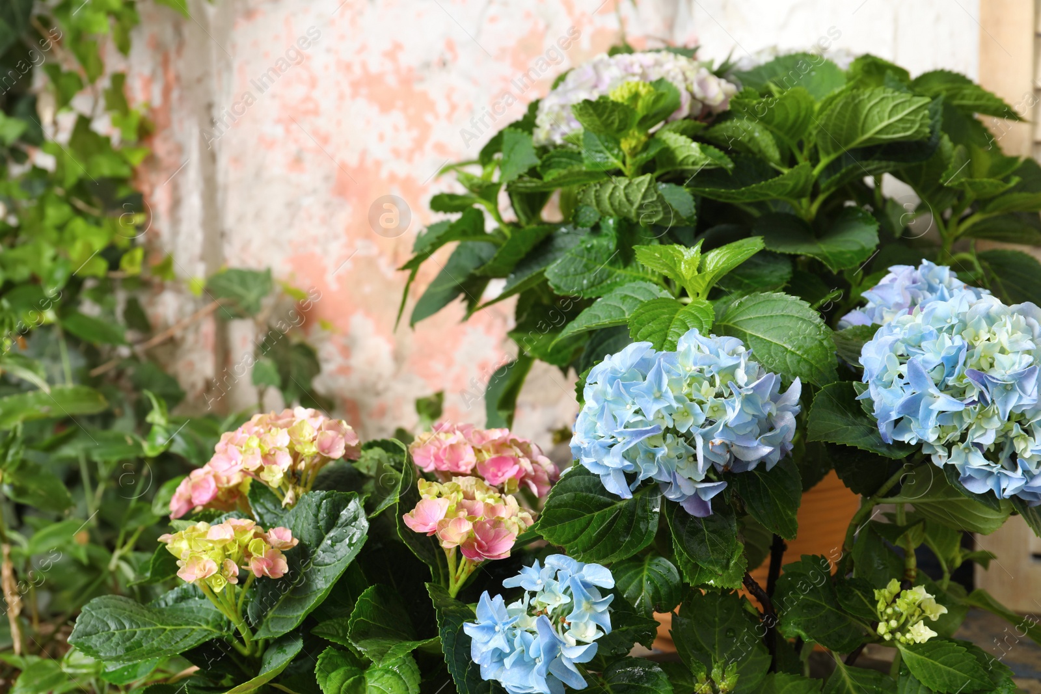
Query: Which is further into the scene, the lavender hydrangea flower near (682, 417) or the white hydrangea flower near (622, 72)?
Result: white hydrangea flower
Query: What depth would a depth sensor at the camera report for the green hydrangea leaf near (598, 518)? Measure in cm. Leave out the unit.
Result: 66.1
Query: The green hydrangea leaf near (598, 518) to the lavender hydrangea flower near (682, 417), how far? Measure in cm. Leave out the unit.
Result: 9.2
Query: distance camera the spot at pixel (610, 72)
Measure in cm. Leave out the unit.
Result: 91.4
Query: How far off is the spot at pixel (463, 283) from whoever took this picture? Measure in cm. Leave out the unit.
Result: 96.7
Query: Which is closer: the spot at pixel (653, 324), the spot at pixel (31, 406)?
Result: spot at pixel (653, 324)
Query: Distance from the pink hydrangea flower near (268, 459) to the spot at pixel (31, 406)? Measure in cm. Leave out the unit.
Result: 54.7
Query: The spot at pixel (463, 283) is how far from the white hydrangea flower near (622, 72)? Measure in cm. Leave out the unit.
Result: 23.9
